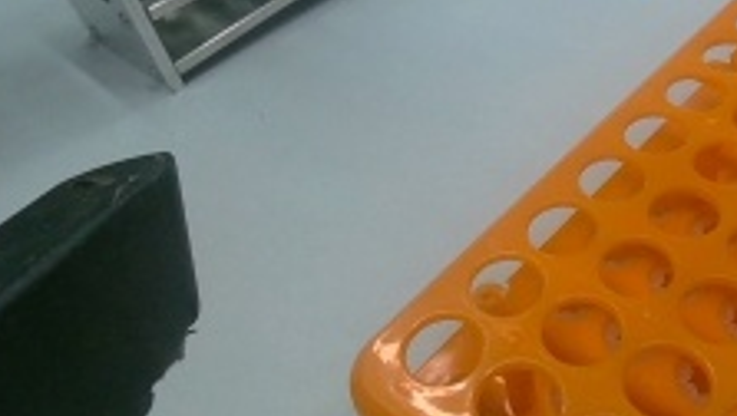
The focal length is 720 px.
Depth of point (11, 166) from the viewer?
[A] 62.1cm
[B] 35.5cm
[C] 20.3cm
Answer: B
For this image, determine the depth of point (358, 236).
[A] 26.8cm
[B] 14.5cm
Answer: A
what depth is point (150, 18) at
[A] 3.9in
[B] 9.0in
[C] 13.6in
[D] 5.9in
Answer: C
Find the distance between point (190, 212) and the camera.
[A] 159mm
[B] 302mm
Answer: B
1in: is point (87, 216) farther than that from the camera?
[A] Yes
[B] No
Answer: A
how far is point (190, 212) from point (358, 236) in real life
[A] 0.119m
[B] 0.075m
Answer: B
